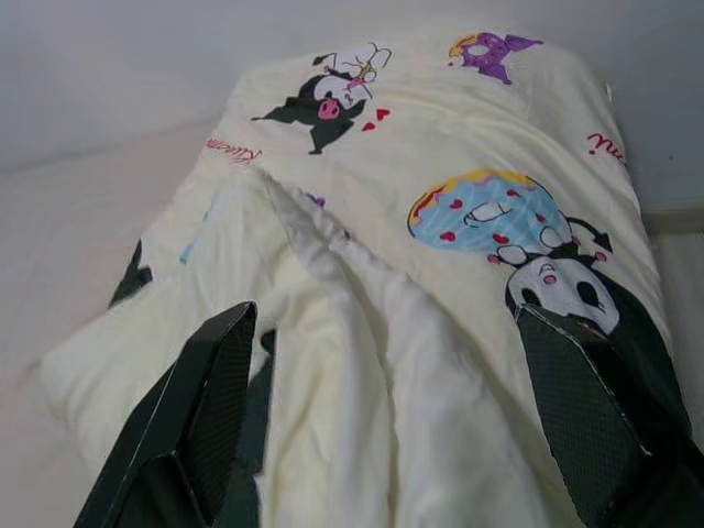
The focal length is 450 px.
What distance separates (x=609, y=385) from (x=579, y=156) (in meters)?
0.446

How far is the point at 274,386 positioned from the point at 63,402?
235mm

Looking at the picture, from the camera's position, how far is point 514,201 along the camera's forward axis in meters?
0.398

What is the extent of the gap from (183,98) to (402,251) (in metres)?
0.719

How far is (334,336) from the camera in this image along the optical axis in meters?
0.258

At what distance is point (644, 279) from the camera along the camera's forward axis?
14.28 inches

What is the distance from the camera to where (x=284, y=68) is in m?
0.771

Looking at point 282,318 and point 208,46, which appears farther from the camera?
point 208,46

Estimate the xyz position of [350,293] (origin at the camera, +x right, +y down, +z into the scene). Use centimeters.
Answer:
(-0.1, 2.1, 28.6)

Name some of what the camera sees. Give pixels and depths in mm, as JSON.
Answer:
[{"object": "quilt", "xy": [364, 253], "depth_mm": 338}]

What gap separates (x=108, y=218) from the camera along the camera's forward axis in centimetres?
80.4

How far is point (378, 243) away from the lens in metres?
0.398

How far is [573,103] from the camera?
515 millimetres

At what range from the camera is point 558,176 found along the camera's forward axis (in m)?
0.430

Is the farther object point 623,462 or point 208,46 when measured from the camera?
point 208,46

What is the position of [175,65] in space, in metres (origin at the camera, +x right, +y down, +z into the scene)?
(-0.339, -0.377, 0.849)

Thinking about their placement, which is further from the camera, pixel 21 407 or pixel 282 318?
pixel 21 407

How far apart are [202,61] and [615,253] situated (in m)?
0.774
